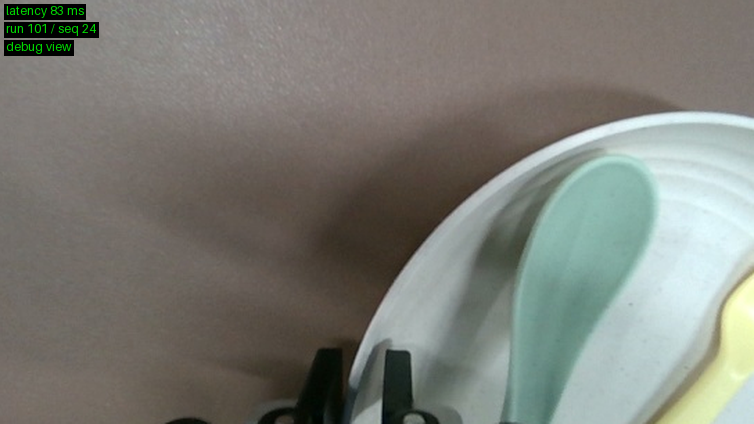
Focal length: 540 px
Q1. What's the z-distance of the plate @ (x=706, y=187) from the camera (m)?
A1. 0.160 m

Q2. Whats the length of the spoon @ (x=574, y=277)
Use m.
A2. 0.076 m

